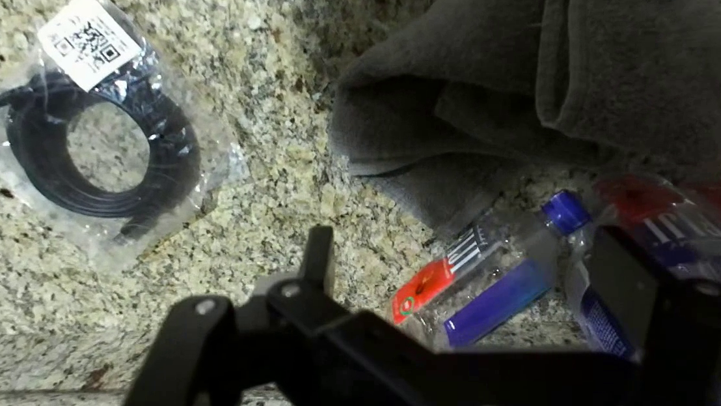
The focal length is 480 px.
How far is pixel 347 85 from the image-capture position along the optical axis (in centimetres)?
32.8

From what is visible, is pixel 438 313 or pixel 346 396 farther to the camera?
pixel 438 313

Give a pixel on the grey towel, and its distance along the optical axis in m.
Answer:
[654,55], 0.248 m

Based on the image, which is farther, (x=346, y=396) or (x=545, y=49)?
(x=545, y=49)

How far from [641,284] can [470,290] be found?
0.776ft

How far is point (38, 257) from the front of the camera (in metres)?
0.459

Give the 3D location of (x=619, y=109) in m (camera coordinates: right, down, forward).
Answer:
(0.137, -0.049, 0.248)

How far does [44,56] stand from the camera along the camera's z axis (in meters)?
0.344

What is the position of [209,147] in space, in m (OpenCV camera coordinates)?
(-0.123, -0.045, 0.394)

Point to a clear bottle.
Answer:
(465, 282)

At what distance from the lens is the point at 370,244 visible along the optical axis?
0.426 meters

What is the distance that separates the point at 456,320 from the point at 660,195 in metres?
0.169

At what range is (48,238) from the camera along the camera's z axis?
0.449 metres

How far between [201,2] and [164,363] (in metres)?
0.320

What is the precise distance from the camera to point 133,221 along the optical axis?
16.34 inches

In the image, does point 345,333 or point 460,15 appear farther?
point 460,15

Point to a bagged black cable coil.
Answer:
(101, 146)

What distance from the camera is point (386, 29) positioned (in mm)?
346

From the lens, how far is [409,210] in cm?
39.6

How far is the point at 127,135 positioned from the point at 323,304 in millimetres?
349
